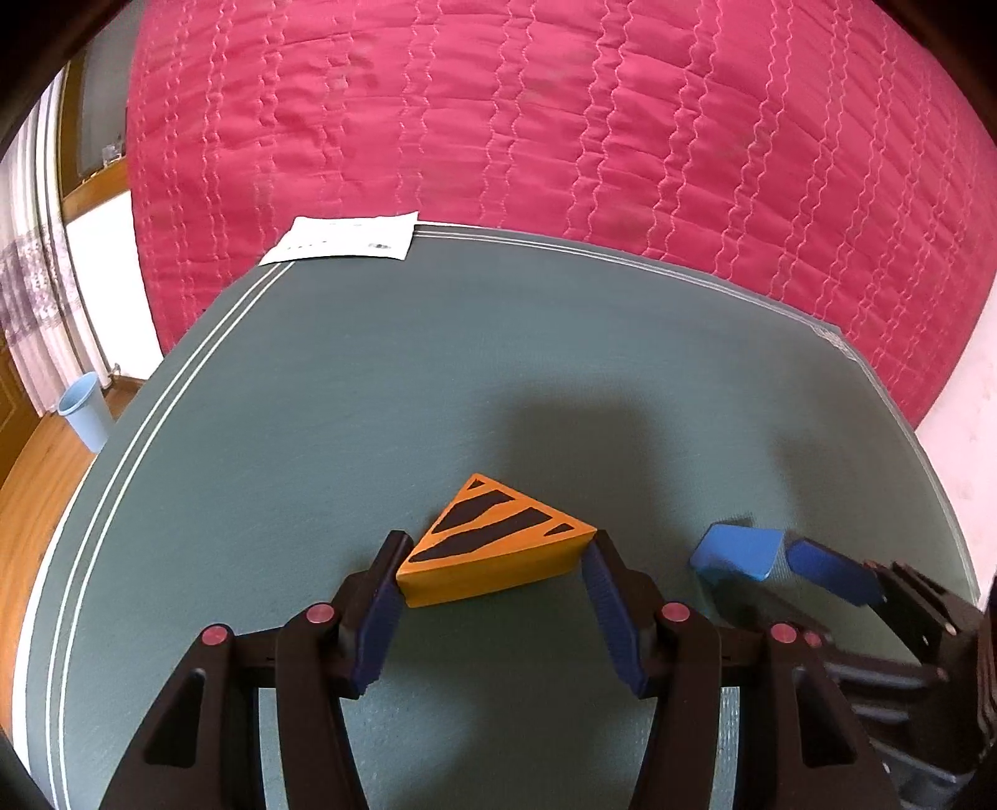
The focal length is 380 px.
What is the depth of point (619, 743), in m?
0.10
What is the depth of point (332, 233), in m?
0.33
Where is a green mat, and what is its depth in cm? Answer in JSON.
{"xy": [374, 399], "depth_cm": 19.5}
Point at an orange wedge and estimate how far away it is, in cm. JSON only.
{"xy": [493, 555], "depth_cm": 10.2}
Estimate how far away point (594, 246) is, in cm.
39.2
